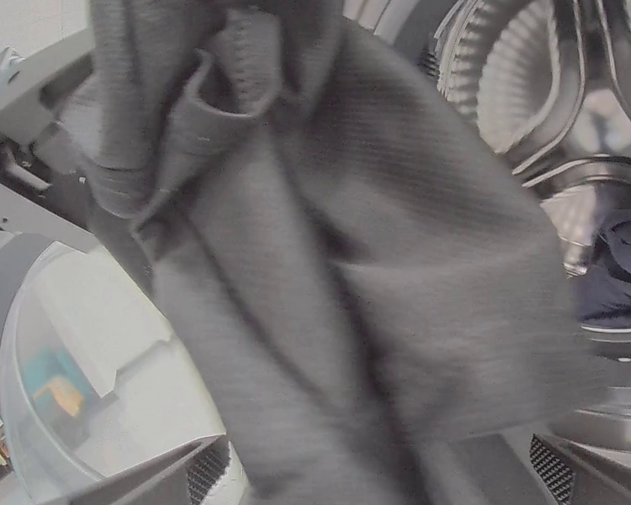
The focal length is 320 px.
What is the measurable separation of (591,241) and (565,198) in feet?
0.248

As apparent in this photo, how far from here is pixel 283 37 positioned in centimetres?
7.7

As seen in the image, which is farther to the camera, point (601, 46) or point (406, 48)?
point (601, 46)

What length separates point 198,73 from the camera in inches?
2.83

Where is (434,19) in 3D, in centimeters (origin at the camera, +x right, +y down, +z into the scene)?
(7.1, -15.4, 17.6)

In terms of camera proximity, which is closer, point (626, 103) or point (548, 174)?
point (626, 103)

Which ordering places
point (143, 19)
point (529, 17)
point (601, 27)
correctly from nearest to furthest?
point (143, 19)
point (601, 27)
point (529, 17)

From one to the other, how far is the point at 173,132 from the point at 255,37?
0.102ft

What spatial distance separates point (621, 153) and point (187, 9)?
44.9 centimetres

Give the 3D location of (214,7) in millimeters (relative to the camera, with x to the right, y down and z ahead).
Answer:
(-28, -62, 71)

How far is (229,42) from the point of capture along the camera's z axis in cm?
7.4

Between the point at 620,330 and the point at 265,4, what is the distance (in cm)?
32.3

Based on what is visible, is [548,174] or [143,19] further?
[548,174]

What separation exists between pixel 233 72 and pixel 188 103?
16mm

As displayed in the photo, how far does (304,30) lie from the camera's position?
0.250ft

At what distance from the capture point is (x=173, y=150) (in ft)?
0.243

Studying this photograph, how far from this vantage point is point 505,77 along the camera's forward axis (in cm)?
36.4

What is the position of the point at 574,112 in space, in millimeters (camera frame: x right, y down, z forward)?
(301, -177, 296)

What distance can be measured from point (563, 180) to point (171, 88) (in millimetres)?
466

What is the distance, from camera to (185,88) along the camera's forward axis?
71 mm

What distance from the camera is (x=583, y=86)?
0.902 ft

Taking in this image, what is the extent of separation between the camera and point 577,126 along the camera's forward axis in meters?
0.305

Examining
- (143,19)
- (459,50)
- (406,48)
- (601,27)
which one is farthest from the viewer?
(459,50)
